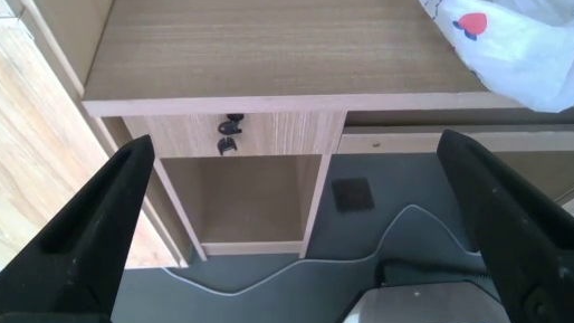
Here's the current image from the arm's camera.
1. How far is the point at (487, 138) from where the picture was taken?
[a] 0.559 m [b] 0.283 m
a
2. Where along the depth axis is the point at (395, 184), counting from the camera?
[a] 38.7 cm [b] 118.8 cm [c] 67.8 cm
b
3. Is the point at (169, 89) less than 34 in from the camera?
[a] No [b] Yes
b
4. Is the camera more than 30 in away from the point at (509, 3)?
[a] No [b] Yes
a
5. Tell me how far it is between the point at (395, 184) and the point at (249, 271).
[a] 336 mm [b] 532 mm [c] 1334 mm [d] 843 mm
b
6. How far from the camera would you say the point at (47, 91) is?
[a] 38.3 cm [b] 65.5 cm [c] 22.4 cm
a
